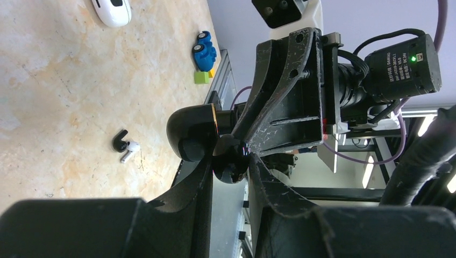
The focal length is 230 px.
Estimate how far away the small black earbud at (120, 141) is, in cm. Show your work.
Real size ≈ 2.6 cm
Endpoints: (120, 131), (120, 152)
Size in the image = 152 - 131 = 21 px
Distance = focal length × real size / size in the image = 230 × 2.6 / 21 = 28.5 cm
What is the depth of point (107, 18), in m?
0.26
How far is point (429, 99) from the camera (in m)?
0.79
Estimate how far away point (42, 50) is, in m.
0.20
